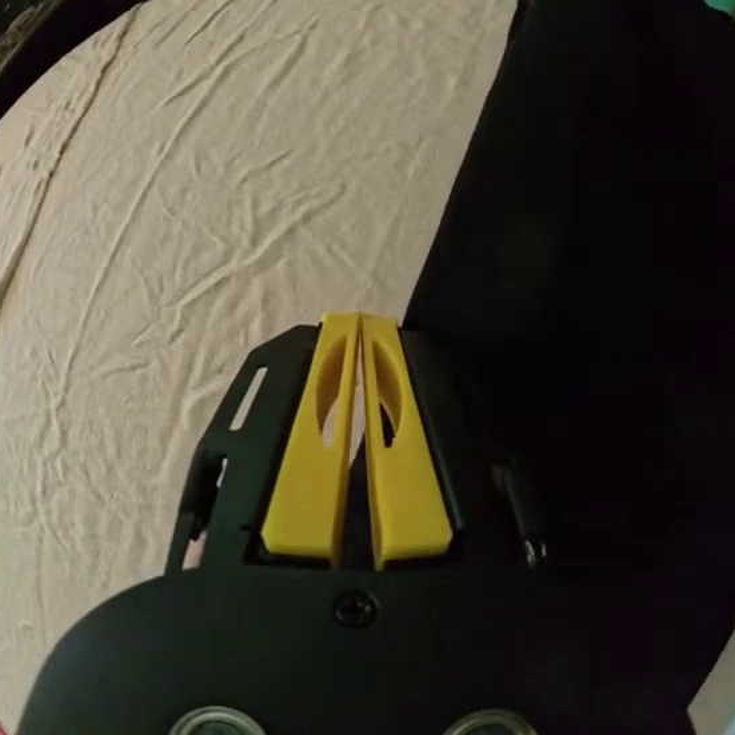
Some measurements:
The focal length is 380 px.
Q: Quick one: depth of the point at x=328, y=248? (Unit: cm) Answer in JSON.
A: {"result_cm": 26.1}
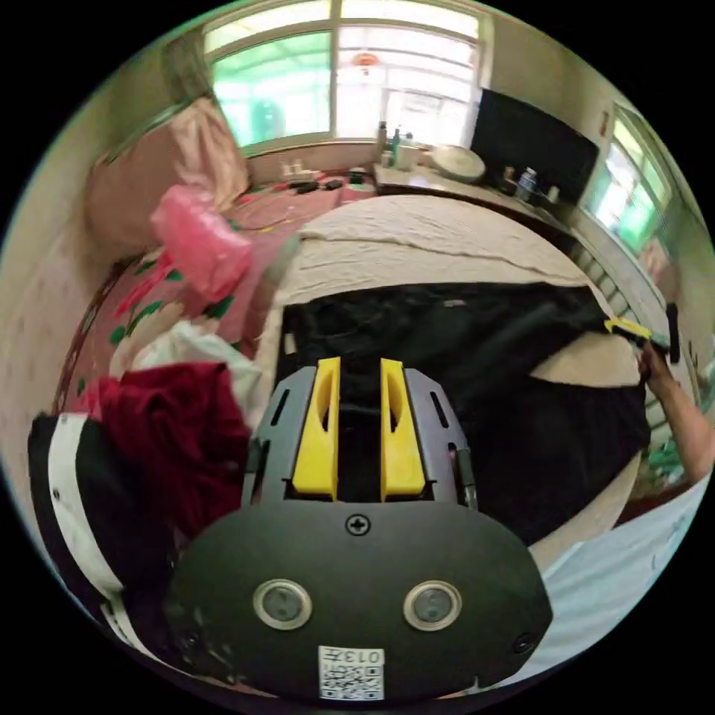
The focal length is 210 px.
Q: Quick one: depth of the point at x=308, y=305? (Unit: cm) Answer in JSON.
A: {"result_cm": 42.2}
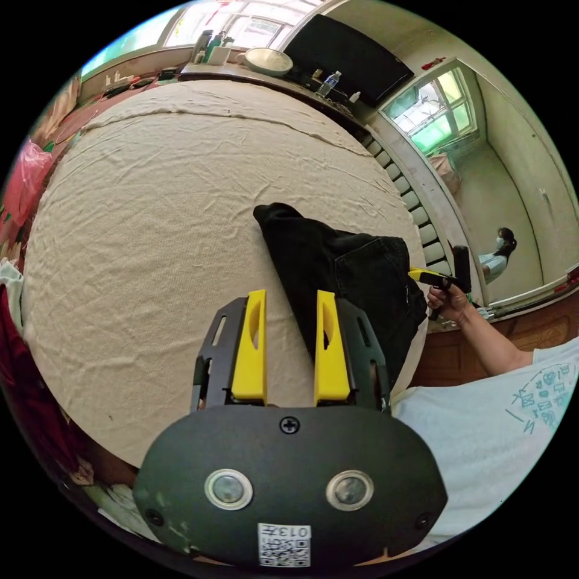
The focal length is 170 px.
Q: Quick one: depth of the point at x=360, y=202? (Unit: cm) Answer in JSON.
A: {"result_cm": 48.3}
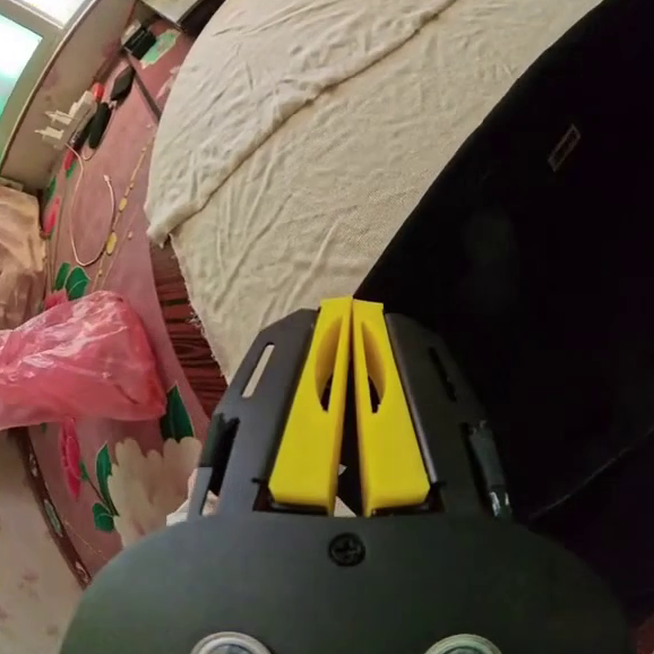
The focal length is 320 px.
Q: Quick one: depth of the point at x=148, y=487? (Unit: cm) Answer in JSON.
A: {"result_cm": 68.8}
